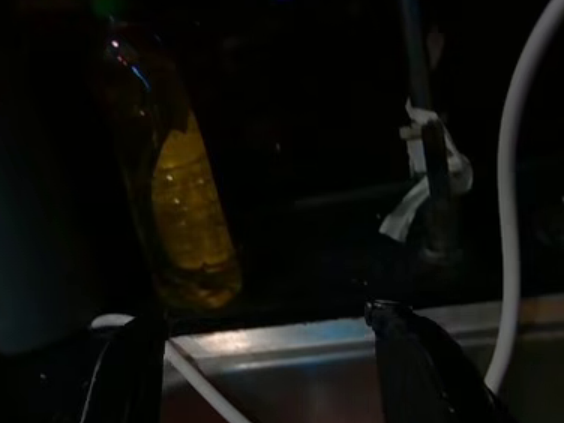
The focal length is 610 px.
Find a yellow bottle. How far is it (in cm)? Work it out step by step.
Position in the image: (162, 153)
Endpoints: (124, 26), (205, 308)
Size in pixels = sqrt((205 - 124)^2 + (308 - 26)^2) = 293 px
Actual size ≈ 23.1 cm
Depth = focal length * actual size / size in pixels = 610 * 23.1 / 293 = 48.1 cm
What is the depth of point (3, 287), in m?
0.480
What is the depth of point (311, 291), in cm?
47.4
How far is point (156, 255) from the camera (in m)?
0.517
